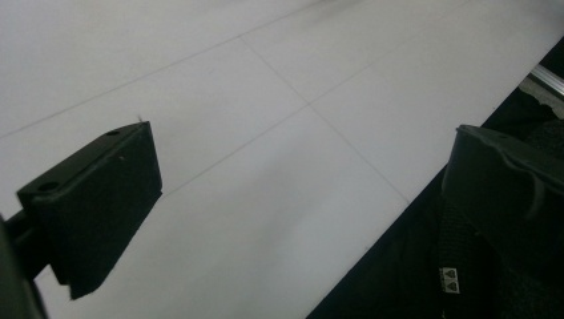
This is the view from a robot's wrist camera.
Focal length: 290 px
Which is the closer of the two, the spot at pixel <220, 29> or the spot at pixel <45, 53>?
The spot at pixel <45, 53>
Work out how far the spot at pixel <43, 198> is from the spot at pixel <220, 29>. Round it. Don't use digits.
Twenty-four centimetres
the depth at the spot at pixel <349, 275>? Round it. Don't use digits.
Eighteen centimetres
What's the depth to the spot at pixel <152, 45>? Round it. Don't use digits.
Twenty-four centimetres
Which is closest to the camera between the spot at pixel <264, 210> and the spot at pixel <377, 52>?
The spot at pixel <264, 210>
